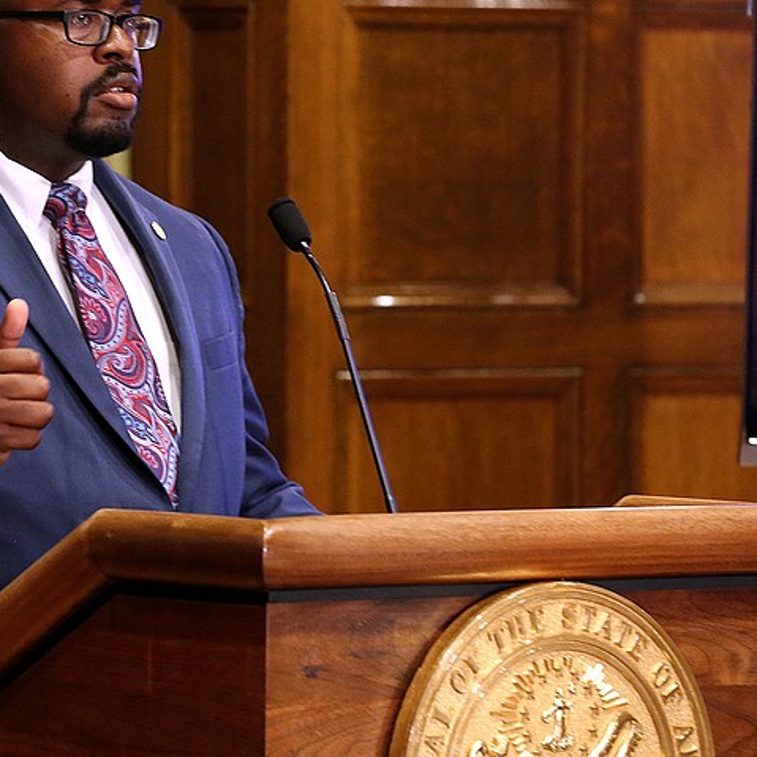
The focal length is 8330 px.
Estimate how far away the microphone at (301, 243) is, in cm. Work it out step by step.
Edge pixels: (275, 201), (398, 511)
Actual size parallel to the image plane ≈ 30.1 cm
Apparent size = √((398 − 275)² + (511 − 201)²) = 334 px
Depth = focal length × actual size ÷ apparent size = 8330 × 30.1 ÷ 334 = 750.7 cm
